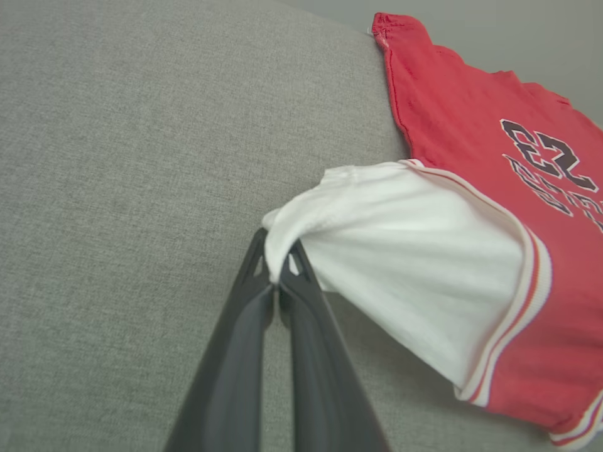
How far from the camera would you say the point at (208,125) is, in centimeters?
~19.9 cm
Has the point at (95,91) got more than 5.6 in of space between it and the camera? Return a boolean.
true
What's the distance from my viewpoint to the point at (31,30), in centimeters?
~20.1 cm
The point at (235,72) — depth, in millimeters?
~236 mm
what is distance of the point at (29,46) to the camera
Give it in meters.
~0.191 m
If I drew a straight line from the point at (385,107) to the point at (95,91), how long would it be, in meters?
~0.227 m
